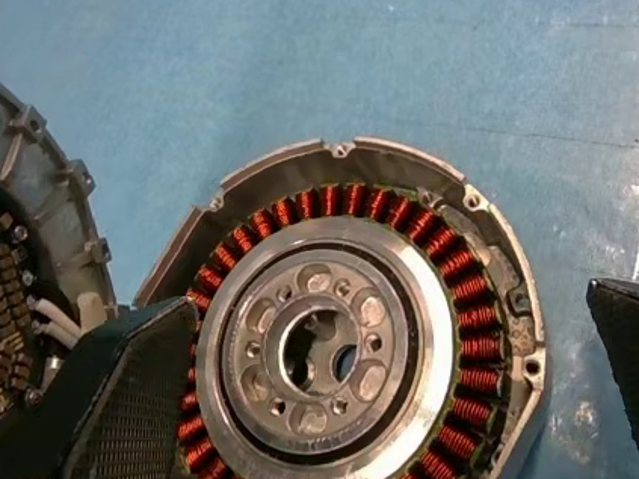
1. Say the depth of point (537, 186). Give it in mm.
It's roughly 161 mm from the lens.
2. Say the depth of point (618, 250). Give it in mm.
It's roughly 146 mm from the lens.
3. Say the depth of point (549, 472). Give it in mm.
It's roughly 131 mm from the lens.
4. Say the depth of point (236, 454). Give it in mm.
It's roughly 125 mm from the lens.
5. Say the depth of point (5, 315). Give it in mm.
It's roughly 109 mm from the lens.
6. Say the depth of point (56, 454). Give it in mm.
It's roughly 62 mm from the lens.
